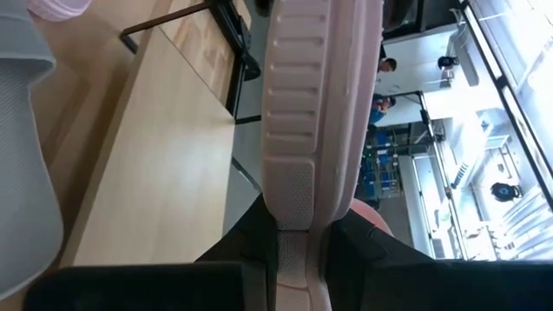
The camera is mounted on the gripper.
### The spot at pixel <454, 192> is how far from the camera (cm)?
Close to 404.1 cm.

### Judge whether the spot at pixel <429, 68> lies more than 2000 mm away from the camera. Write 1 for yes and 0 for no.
1

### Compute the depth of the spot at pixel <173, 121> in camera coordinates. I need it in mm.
It's about 310 mm away.

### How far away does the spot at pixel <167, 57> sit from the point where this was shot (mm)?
Roughly 316 mm.

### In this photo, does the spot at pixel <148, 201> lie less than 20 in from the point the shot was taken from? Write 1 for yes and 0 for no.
1

